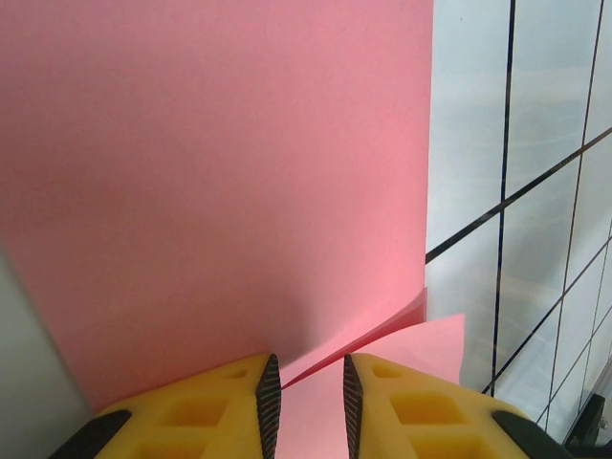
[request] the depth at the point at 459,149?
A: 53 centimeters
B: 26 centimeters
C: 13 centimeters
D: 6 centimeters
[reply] C
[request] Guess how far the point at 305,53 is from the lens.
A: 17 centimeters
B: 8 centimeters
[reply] B
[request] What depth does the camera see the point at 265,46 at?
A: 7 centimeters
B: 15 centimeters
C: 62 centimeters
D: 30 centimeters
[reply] A
